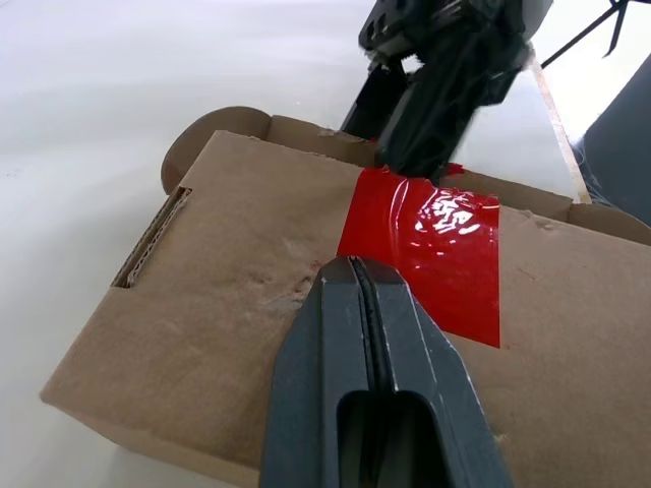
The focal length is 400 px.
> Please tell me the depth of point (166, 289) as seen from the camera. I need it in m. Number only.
0.097
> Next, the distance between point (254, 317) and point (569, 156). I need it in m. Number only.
0.221
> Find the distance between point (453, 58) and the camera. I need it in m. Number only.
0.138
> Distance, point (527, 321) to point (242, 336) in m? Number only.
0.073
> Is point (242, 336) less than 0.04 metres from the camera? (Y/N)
N
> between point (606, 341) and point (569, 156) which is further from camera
point (569, 156)
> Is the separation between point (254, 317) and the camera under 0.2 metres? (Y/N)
Y
